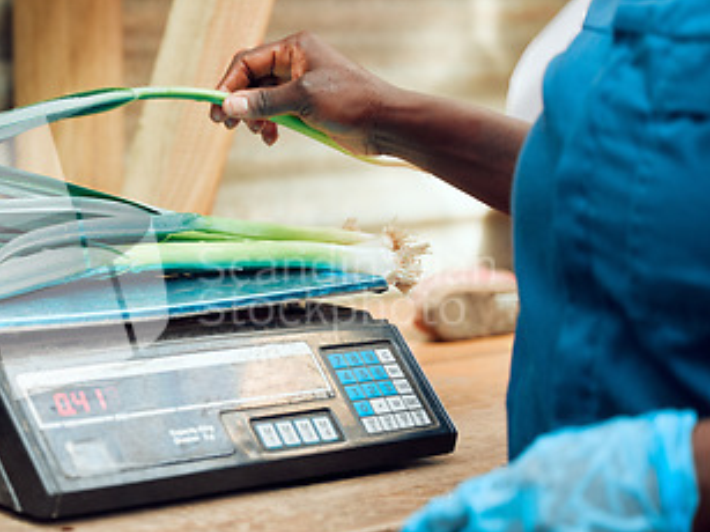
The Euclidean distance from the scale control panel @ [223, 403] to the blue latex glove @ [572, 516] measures 26.0 cm.
